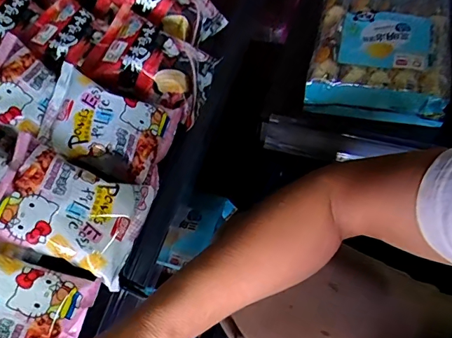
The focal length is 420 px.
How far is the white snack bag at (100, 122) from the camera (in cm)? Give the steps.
Endpoints: (48, 104), (167, 153)
Physical size ≈ 16.9 cm
Apparent size = √((167 - 48)² + (153 - 104)²) = 129 px
Distance from the camera = focal length · physical size / apparent size = 420 · 16.9 / 129 = 55.0 cm
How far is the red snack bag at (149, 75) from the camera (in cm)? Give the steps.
Endpoints: (99, 40), (204, 102)
Physical size ≈ 17.4 cm
Apparent size = √((204 - 99)² + (102 - 40)²) = 122 px
Distance from the camera = focal length · physical size / apparent size = 420 · 17.4 / 122 = 59.9 cm
